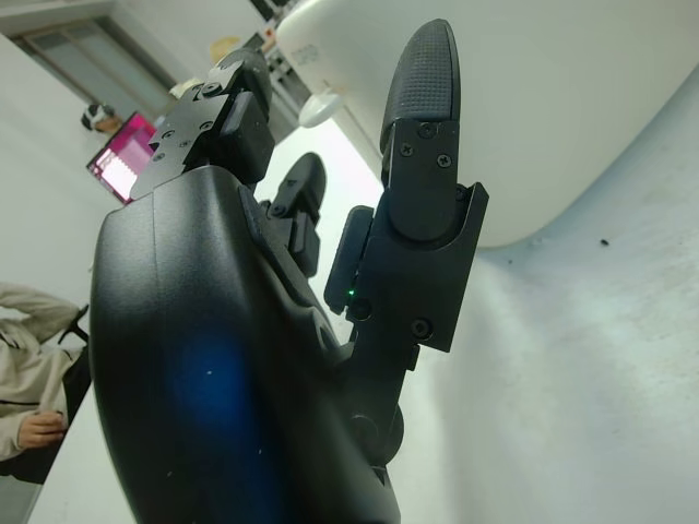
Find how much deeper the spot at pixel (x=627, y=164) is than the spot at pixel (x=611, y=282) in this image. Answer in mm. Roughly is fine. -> 26
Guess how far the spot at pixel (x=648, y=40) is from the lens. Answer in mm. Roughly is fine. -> 147
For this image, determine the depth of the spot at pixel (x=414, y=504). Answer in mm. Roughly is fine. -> 141
